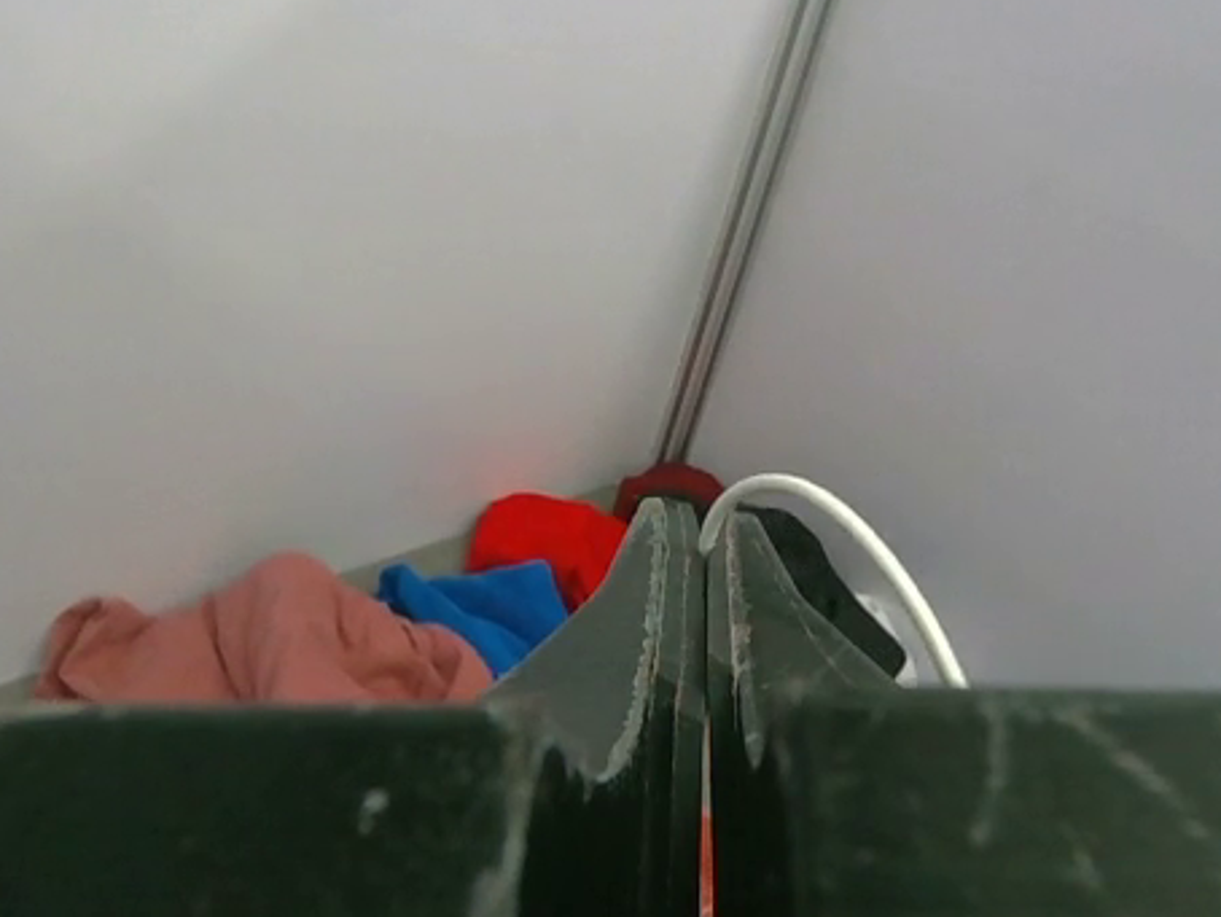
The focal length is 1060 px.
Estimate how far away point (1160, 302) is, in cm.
75.9
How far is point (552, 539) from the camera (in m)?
0.96
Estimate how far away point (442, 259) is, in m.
0.81
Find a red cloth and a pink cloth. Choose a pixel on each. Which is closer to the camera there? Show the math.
Red cloth: at (523, 528), depth: about 97.4 cm
Pink cloth: at (283, 635), depth: about 72.3 cm
Comparison: 72.3 < 97.4
Closer to the camera: pink cloth
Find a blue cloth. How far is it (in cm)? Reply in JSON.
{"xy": [504, 609], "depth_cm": 86.8}
